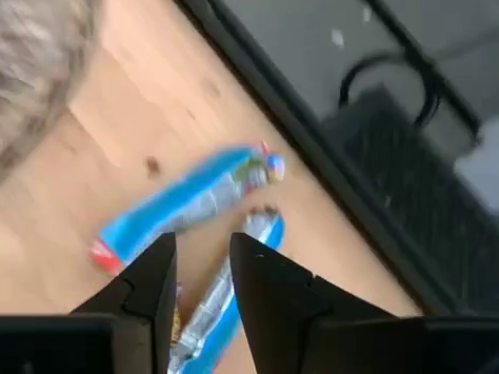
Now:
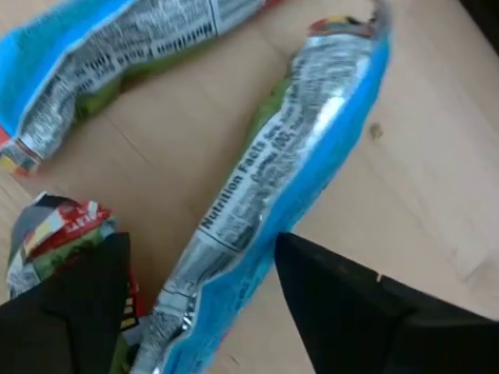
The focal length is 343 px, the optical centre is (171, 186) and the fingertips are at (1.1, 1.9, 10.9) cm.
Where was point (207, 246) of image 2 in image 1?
[205, 312]
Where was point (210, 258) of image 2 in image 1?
[207, 318]
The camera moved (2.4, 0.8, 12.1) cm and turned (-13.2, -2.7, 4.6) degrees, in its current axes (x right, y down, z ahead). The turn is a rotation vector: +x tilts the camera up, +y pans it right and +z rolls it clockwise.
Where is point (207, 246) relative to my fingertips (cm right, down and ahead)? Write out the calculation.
Same point in image 1: (205, 312)
Lens distortion: small
With the camera's turn undone = (205, 312) rotated by (13.2, 2.7, -4.6) degrees = (226, 225)
Parallax in y = 225 - 246 = -21 px
Pixels from centre = 225 - 186 = 39 px
Depth = (focal length * move down - pixels from centre * move ahead) / parallax = (343 * 0.8 - 39 * 12.1) / (-21) = (274.4 - 471.9) / (-21) = -197.5 / (-21) = 9.4 cm
Right of the camera = (x - centre x) * depth / focal length = (207 - 171) * 9.4 / 343 = 1.0 cm
Down from the camera = (y - centre y) * depth / focal length = (246 - 186) * 9.4 / 343 = 1.6 cm
Offset = (right, down, depth) - fingertips = (1.0, 1.6, 9.4) - (1.1, 1.9, 10.9) = (-0.1, -0.3, -1.5) cm
Would the fingertips close on that exact spot? yes
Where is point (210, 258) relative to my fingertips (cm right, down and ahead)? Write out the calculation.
Same point in image 1: (207, 318)
Lens distortion: small
With the camera's turn undone = (207, 318) rotated by (13.2, 2.7, -4.6) degrees = (228, 230)
Parallax in y = 230 - 258 = -28 px
Pixels from centre = 230 - 186 = 44 px
Depth = (focal length * move down - pixels from centre * move ahead) / parallax = (343 * 0.8 - 44 * 12.1) / (-28) = (274.4 - 532.4) / (-28) = -258 / (-28) = 9.2 cm
Right of the camera = (x - centre x) * depth / focal length = (210 - 171) * 9.2 / 343 = 1.0 cm
Down from the camera = (y - centre y) * depth / focal length = (258 - 186) * 9.2 / 343 = 1.9 cm
Offset = (right, down, depth) - fingertips = (1.0, 1.9, 9.2) - (1.1, 1.9, 10.9) = (-0.1, 0.0, -1.7) cm
Would the fingertips close on that exact spot? yes
